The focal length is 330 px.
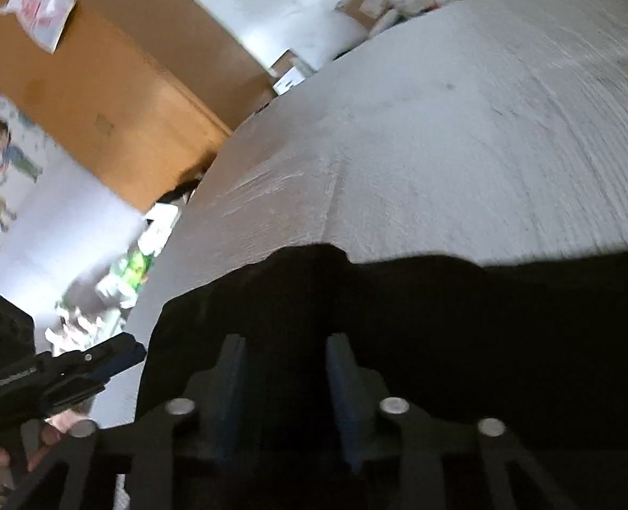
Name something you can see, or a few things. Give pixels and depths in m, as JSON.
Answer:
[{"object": "wooden wardrobe", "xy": [96, 95], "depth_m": 0.982}]

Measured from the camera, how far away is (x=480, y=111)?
0.682 ft

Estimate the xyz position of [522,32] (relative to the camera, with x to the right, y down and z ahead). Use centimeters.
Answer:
(22.1, -22.5, 22.6)

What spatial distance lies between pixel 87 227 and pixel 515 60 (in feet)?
5.712

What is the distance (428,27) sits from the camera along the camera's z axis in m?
0.374

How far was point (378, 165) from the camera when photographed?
0.252m

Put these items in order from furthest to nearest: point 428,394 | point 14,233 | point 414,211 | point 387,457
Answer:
1. point 14,233
2. point 414,211
3. point 428,394
4. point 387,457

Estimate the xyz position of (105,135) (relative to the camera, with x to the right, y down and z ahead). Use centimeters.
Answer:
(-91.1, -53.7, 116.6)

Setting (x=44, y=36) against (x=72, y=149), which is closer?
(x=44, y=36)

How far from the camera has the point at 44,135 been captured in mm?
1189

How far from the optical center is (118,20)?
774 mm

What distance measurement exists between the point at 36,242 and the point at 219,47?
1236mm

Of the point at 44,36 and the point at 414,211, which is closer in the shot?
the point at 414,211

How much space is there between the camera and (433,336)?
0.136 metres

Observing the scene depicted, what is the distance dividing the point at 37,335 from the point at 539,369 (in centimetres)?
165.7

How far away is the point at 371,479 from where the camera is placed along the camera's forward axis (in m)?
0.064

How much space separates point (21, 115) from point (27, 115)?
0.160 ft

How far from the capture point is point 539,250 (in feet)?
0.418
